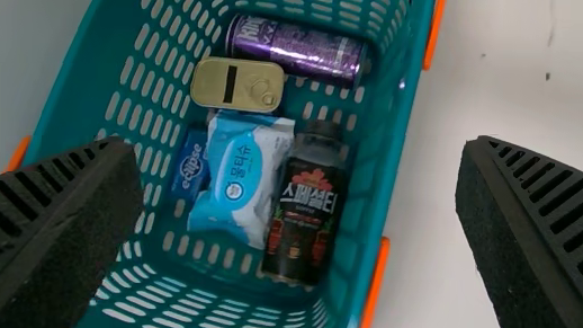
The vertical direction in the picture that takes the dark bottle at pixel [313, 185] to the purple can at pixel [308, 52] is up.
Given the location of the wipes pack at pixel [248, 145], the move that brings the dark bottle at pixel [313, 185] there in camera terms is 7 cm left, 4 cm up and 3 cm forward.
